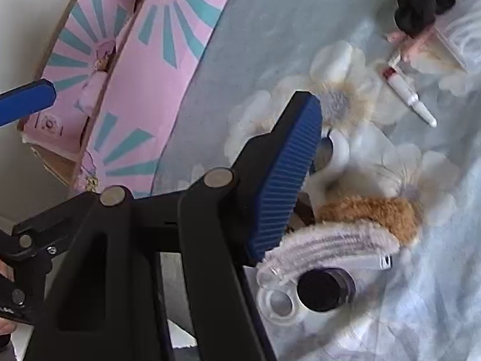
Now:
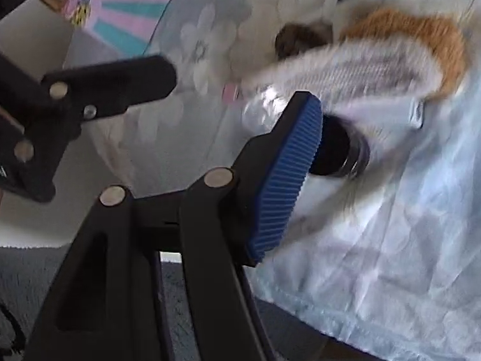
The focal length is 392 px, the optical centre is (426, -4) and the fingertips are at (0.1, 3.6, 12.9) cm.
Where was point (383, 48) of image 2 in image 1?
[352, 229]
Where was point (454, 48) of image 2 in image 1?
[406, 221]
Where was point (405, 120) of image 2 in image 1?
[377, 266]
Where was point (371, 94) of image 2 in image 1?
[349, 255]
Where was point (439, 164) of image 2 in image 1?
[408, 293]
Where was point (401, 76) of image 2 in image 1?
[369, 245]
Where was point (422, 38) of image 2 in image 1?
[380, 222]
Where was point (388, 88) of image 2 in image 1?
[360, 251]
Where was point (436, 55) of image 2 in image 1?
[392, 233]
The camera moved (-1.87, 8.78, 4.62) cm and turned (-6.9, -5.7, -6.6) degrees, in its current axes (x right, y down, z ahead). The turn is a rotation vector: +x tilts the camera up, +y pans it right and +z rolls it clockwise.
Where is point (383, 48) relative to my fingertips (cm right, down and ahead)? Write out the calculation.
Match in image 1: (352, 229)
Lens distortion: too large to triangulate
Estimated depth ≈ 18.1 cm
Right of the camera = (x - centre x) · depth / focal length = (383 - 426) · 18.1 / 392 = -2.0 cm
Down from the camera = (y - centre y) · depth / focal length = (48 - (-4)) · 18.1 / 392 = 2.4 cm
Offset = (right, down, depth) - fingertips = (-2.0, 2.4, 18.1) - (0.1, 3.6, 12.9) = (-2.1, -1.2, 5.2) cm
Would closing now pinch that exact spot? no
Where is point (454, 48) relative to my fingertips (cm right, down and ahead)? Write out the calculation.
Match in image 1: (406, 221)
Lens distortion: too large to triangulate
Estimated depth ≈ 19.1 cm
Right of the camera = (x - centre x) · depth / focal length = (454 - 426) · 19.1 / 392 = 1.4 cm
Down from the camera = (y - centre y) · depth / focal length = (48 - (-4)) · 19.1 / 392 = 2.5 cm
Offset = (right, down, depth) - fingertips = (1.4, 2.5, 19.1) - (0.1, 3.6, 12.9) = (1.3, -1.1, 6.2) cm
Would closing now pinch that exact spot? no
